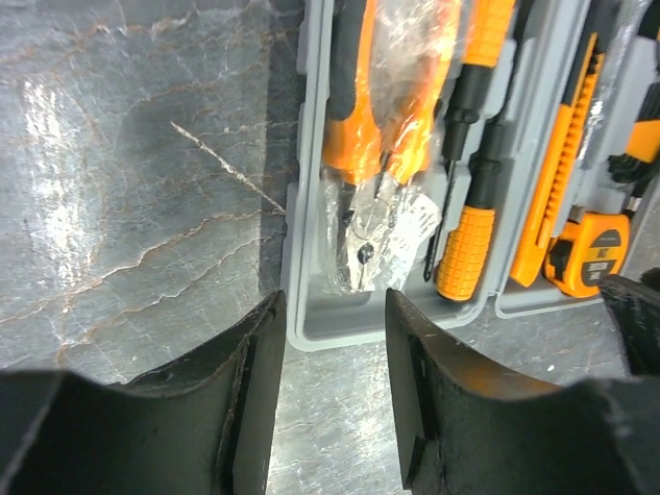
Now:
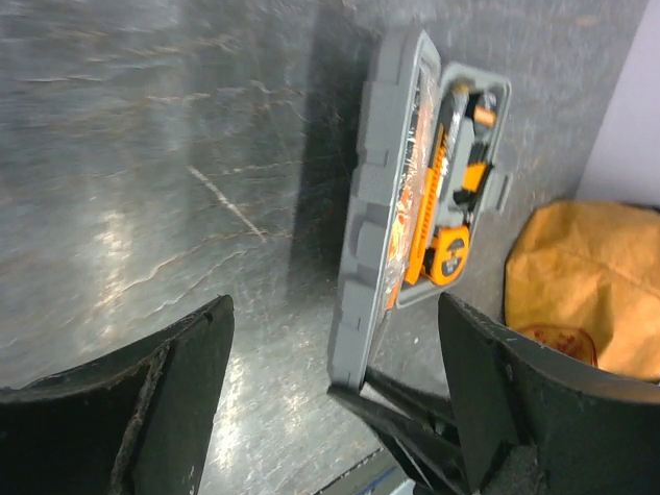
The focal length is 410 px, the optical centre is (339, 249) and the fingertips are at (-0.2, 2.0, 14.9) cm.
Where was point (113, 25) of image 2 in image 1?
out of view
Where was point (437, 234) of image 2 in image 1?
[576, 219]
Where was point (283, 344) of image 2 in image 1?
[338, 358]
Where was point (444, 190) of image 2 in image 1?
[593, 149]
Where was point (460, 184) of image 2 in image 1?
[622, 148]
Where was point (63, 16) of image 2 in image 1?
out of view
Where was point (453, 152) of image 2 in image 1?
[612, 90]
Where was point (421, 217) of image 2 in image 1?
[545, 184]
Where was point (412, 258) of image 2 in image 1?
[525, 246]
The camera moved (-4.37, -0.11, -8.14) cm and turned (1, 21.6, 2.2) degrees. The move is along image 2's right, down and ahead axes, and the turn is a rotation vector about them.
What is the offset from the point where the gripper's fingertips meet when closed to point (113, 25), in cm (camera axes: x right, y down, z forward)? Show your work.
In image 1: out of view, so can't triangulate
Depth by eye ≈ 15.9 cm
Right of the camera ≈ -8.9 cm
Down from the camera ≈ -8.8 cm
Offset = (right, down, depth) - fingertips = (-8.9, -8.8, 15.9) - (-0.2, 2.0, 14.9) = (-8.7, -10.8, 1.0) cm
Between the fingers? no
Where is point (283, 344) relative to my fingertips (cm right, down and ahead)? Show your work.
In image 1: (338, 358)
Lens distortion: small
Without the rotation = (338, 358) rotated by (-1, -21.6, -2.2) degrees = (180, 377)
Disparity in x = 180 - 283 = -103 px
Pixels from centre = 180 - 339 = -159 px
Depth = (focal length * move right - pixels from centre * move ahead) / disparity = (410 * (-4.37) - (-159) * (-8.14)) / (-103) = (-1791.7 - 1294.26) / (-103) = -3085.96 / (-103) = 30.0 cm
Right of the camera = (x - centre x) * depth / focal length = (283 - 339) * 30.0 / 410 = -4.1 cm
Down from the camera = (y - centre y) * depth / focal length = (344 - 249) * 30.0 / 410 = 7.0 cm
Offset = (right, down, depth) - fingertips = (-4.1, 7.0, 30.0) - (-0.2, 2.0, 14.9) = (-3.9, 5.0, 15.1) cm
Between the fingers? no
